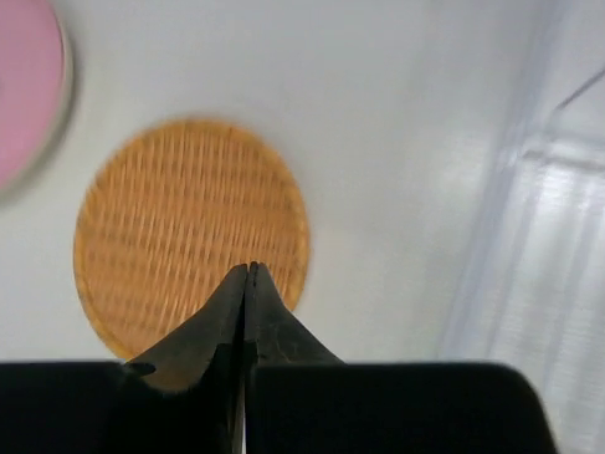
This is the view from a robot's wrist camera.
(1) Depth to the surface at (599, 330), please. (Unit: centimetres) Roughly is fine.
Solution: 27 cm
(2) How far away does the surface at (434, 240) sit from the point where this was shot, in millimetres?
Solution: 300 mm
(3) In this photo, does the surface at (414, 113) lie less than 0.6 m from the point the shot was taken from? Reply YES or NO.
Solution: YES
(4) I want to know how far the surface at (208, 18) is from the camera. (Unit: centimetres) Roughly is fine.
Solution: 36 cm
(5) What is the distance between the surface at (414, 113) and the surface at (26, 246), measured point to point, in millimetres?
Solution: 309 mm
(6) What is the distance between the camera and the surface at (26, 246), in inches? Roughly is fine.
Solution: 15 in
